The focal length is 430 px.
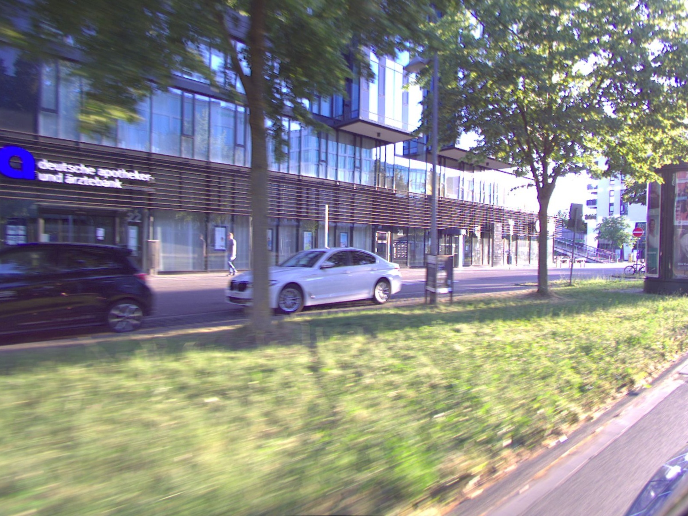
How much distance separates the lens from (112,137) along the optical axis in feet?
19.0

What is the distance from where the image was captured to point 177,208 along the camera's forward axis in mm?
18269

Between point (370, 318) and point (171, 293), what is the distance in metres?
7.24

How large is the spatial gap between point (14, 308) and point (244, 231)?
15.6m

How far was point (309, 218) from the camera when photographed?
79.1 feet

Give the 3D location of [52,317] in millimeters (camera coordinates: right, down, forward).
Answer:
(-4273, 834, 6165)

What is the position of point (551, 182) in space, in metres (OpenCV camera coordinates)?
(6.24, -2.21, 12.99)

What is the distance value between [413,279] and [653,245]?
8.78 meters

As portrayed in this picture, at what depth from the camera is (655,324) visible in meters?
7.28

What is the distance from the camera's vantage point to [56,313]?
6.20 m

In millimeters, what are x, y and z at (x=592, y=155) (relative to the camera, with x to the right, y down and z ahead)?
(8049, -3203, 14005)

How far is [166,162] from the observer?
18.2 meters

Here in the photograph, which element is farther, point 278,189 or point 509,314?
point 278,189

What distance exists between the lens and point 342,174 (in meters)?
25.3

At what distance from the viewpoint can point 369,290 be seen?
1094cm

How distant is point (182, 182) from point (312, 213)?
24.6 ft

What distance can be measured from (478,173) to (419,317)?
3243cm

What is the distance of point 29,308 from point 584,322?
375 inches

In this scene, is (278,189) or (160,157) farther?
(278,189)

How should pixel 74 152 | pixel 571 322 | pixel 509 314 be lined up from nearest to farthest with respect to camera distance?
pixel 571 322
pixel 509 314
pixel 74 152

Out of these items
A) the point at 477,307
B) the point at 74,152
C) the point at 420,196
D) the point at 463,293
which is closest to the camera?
the point at 477,307

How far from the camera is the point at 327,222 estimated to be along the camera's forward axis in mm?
24829

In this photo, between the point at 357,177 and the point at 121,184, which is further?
the point at 357,177
